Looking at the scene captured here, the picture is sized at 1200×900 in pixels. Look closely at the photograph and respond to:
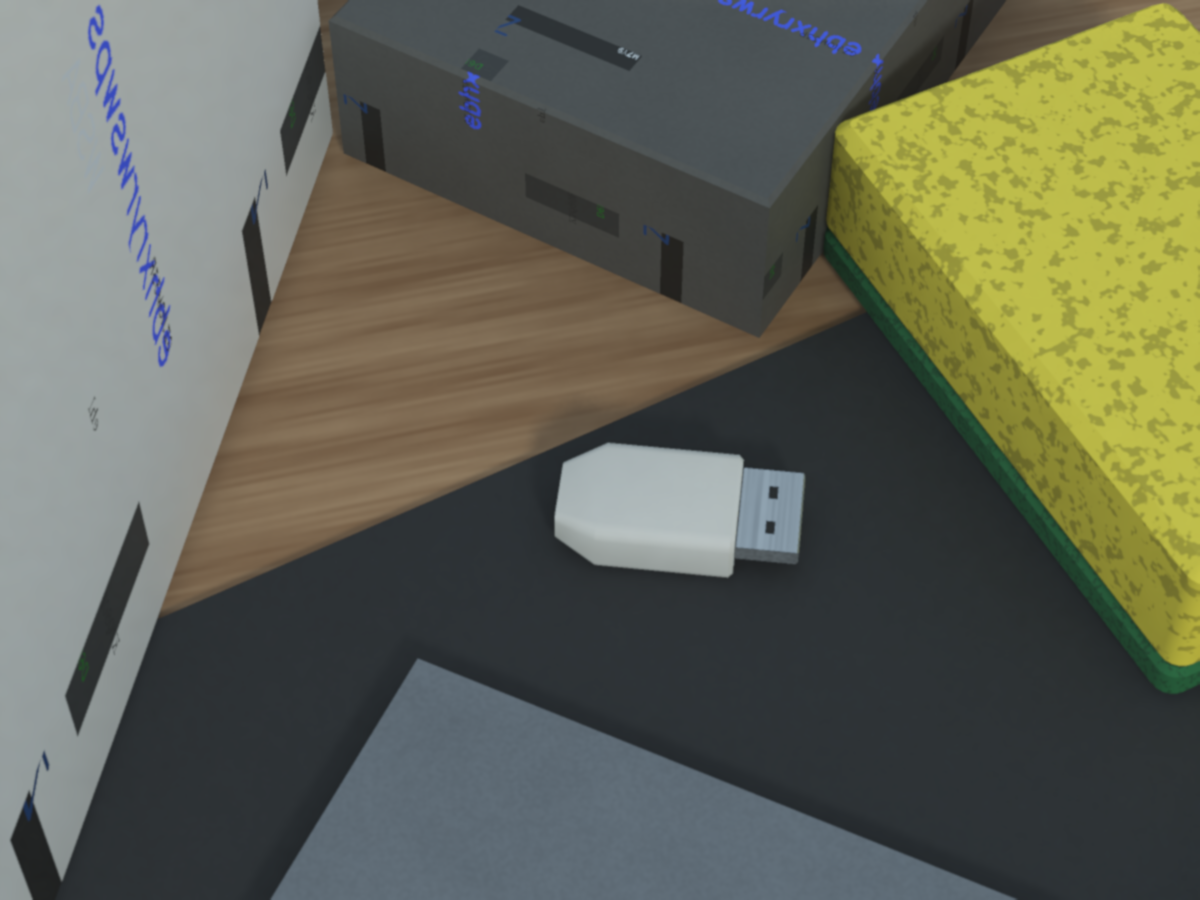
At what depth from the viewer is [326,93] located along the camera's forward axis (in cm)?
40.0

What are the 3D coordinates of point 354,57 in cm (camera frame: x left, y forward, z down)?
(3.8, 38.7, -6.1)

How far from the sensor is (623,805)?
12.88 inches

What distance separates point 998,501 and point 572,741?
0.246 ft

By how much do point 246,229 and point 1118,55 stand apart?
0.438 feet

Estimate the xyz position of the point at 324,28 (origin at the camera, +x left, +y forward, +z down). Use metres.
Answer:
(0.047, 0.426, -0.072)

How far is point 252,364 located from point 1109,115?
0.134 metres

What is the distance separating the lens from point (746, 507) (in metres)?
0.354

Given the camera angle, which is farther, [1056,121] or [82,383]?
[1056,121]

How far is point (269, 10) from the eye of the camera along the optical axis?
1.180ft

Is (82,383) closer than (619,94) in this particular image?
Yes

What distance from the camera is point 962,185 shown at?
362 mm

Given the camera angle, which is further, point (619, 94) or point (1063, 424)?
point (619, 94)

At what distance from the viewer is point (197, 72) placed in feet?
1.082

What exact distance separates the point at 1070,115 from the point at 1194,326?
43 millimetres

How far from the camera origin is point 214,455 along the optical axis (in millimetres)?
366

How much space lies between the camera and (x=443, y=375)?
0.379 metres
